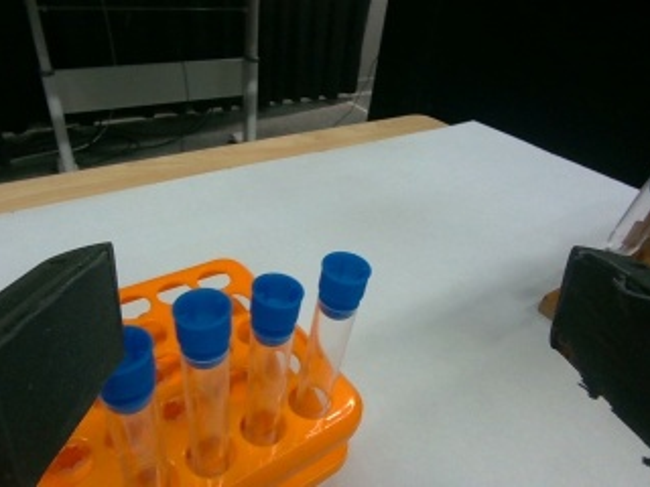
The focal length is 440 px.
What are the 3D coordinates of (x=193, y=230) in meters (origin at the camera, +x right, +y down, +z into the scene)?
(-0.109, -0.011, 0.358)

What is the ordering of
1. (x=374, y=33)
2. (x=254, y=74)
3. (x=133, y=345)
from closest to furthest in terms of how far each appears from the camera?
(x=133, y=345) → (x=254, y=74) → (x=374, y=33)

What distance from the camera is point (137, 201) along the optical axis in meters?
0.382

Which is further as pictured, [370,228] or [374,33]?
[374,33]

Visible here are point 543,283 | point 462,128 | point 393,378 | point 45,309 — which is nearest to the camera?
point 45,309

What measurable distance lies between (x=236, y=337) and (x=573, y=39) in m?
1.097

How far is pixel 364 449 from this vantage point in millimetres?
221

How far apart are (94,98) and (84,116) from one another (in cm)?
47.2

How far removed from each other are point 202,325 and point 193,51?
2.152 metres

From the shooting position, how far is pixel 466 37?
122.4 centimetres

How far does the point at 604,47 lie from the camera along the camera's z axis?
3.116ft

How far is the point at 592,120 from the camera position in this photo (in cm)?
99.9

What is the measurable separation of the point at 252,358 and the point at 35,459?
9.2 centimetres

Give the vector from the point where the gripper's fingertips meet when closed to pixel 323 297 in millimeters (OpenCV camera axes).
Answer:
(-2, 10, 35)

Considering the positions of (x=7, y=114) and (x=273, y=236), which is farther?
(x=7, y=114)

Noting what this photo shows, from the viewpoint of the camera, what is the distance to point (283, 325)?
0.135 meters

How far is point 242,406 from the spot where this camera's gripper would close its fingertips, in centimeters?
9.4

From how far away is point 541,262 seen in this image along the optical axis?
38.0cm

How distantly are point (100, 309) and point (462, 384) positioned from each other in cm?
23.4

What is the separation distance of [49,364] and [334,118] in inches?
99.54

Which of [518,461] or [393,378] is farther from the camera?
[393,378]

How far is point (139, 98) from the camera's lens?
5.357 feet

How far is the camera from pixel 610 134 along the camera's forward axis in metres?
0.974

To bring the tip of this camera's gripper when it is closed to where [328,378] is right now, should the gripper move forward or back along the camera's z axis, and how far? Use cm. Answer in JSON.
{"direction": "forward", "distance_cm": 5.7}

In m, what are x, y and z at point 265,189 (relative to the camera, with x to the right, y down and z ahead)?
(-0.059, -0.053, 0.429)

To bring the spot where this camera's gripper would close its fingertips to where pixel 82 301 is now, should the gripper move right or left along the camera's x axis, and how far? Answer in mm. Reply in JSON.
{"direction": "left", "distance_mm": 41}

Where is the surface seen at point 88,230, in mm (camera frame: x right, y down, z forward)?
(-190, -11, 340)
